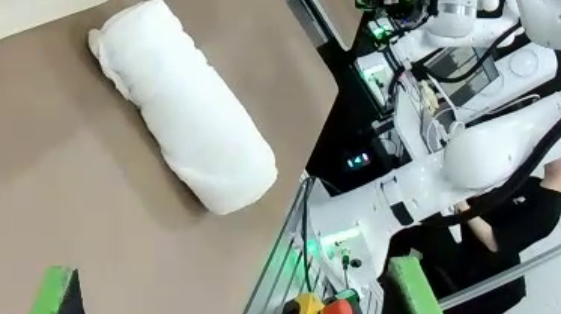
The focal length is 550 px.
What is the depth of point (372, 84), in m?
2.029
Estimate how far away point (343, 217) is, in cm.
101.0
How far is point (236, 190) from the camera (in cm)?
47.9
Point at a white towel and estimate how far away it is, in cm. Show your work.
Pixel: (212, 143)
Endpoints: (120, 13), (252, 201)
Span in the image = sqrt((252 - 120)^2 + (201 - 13)^2) = 230 px
Real span ≈ 20.3 cm
Distance = focal length * real span / span in the image = 550 * 20.3 / 230 = 48.5 cm
